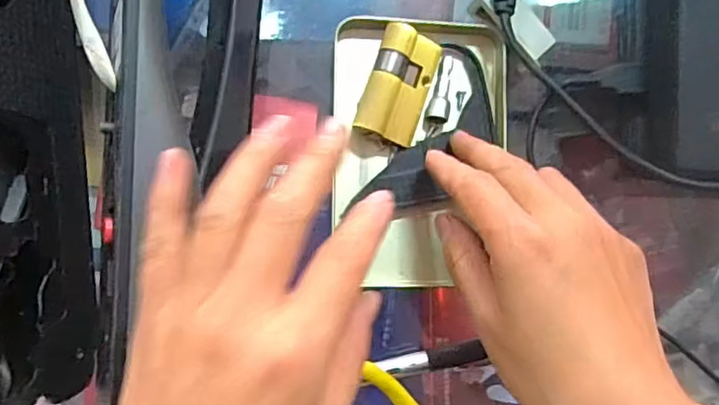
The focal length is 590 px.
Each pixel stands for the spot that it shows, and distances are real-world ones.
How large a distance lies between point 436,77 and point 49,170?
185 millimetres

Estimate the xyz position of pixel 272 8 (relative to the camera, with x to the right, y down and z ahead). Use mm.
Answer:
(-68, -152, 462)

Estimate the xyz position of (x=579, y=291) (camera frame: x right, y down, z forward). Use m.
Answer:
(0.078, 0.031, 0.206)

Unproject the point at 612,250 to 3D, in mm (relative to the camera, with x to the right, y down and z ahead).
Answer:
(97, 18, 224)

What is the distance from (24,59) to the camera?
246mm

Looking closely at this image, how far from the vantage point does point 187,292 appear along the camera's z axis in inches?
7.27

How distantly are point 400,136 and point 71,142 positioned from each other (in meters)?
0.151

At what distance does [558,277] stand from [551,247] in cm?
1.1

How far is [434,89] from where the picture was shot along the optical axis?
0.983 feet

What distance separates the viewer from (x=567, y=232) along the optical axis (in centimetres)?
21.4

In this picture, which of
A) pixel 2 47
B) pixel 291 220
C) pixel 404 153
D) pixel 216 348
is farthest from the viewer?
pixel 404 153

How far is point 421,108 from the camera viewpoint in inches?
11.67

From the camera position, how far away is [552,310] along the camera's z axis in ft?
0.676

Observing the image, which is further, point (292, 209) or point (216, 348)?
point (292, 209)

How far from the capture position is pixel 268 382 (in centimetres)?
16.7

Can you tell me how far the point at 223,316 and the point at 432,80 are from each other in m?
0.173

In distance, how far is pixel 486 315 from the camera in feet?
0.738

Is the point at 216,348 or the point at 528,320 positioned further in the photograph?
the point at 528,320

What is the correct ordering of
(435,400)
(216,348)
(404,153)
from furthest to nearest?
(435,400) > (404,153) > (216,348)

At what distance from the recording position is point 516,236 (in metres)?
0.213

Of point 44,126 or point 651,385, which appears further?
point 44,126

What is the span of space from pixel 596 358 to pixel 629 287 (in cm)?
3.6

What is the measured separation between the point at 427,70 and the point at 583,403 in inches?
6.70
